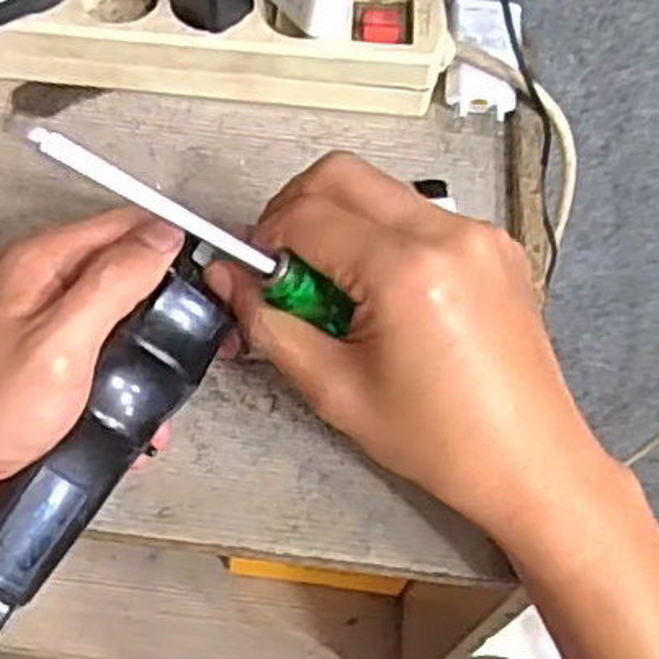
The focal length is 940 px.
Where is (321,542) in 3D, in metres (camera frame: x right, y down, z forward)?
(-0.003, 0.083, 0.366)

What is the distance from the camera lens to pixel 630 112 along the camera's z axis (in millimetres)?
566

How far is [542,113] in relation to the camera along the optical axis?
47.5cm

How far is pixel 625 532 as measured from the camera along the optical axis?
1.046 feet

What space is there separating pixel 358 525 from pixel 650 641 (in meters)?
0.112

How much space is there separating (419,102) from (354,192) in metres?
0.165

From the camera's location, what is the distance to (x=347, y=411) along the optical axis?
12.45 inches

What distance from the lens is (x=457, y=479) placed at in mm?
310

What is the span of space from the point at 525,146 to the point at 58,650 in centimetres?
42.0

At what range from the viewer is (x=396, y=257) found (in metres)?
0.289

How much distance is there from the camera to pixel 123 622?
0.612 m

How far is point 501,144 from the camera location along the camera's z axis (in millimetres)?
473

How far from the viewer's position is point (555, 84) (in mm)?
546

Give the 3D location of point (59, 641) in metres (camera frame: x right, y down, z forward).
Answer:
(-0.175, 0.202, 0.598)

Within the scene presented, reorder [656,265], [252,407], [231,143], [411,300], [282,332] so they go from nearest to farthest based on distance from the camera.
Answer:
[411,300] → [282,332] → [252,407] → [231,143] → [656,265]

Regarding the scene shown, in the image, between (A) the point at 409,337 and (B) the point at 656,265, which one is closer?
(A) the point at 409,337

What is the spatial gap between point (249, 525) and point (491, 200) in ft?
0.651

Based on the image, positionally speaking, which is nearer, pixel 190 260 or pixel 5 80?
pixel 190 260

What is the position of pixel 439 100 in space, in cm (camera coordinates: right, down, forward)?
(5.5, -11.5, 47.8)

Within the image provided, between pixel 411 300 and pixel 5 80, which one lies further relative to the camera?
pixel 5 80

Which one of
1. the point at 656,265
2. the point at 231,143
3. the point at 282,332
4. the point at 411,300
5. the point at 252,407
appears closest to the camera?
the point at 411,300

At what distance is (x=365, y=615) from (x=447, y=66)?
1.164 feet

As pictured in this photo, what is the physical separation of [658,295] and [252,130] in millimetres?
389
